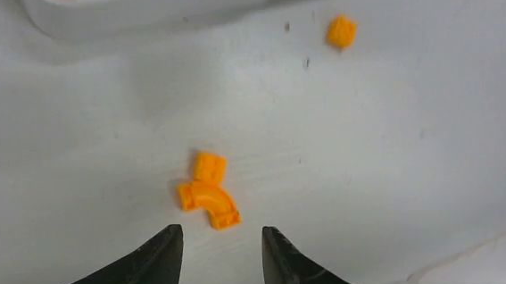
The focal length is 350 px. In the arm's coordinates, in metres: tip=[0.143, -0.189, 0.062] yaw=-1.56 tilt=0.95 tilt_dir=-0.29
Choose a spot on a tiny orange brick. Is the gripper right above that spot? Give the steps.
Tiny orange brick: at (342, 29)
Going straight down, the gripper lands at: (190, 214)
Gap right in the picture ~ 0.105 m
Gap up in the picture ~ 0.123 m
Picture right, in the arm's axes = (cos(yaw), sin(yaw)) = (cos(-1.56), sin(-1.56)) = (0.011, -1.000)
Picture up, in the arm's axes = (-sin(yaw), cos(yaw)) = (1.000, 0.011)
Move = gap right * picture right + gap up * picture up = 0.105 * (0.011, -1.000) + 0.123 * (1.000, 0.011) = (0.124, -0.104) m
New position = tip + move = (0.143, -0.189) + (0.124, -0.104) = (0.267, -0.293) m
Distance to move = sqrt(0.124**2 + (-0.104)**2) = 0.162 m
Lined up (within 0.02 m)? 0.162 >= 0.02, so no
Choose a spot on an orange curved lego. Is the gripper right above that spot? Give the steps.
Orange curved lego: at (197, 194)
Going straight down, the gripper lands at: (190, 214)
Gap right in the picture ~ 0.003 m
Gap up in the picture ~ 0.012 m
Picture right, in the arm's axes = (cos(yaw), sin(yaw)) = (cos(-1.56), sin(-1.56)) = (0.011, -1.000)
Picture up, in the arm's axes = (-sin(yaw), cos(yaw)) = (1.000, 0.011)
Move = gap right * picture right + gap up * picture up = 0.003 * (0.011, -1.000) + 0.012 * (1.000, 0.011) = (0.012, -0.003) m
New position = tip + move = (0.143, -0.189) + (0.012, -0.003) = (0.155, -0.192) m
Distance to move = sqrt(0.012**2 + (-0.003)**2) = 0.012 m
Lined up (within 0.02 m)? 0.012 < 0.02, so yes
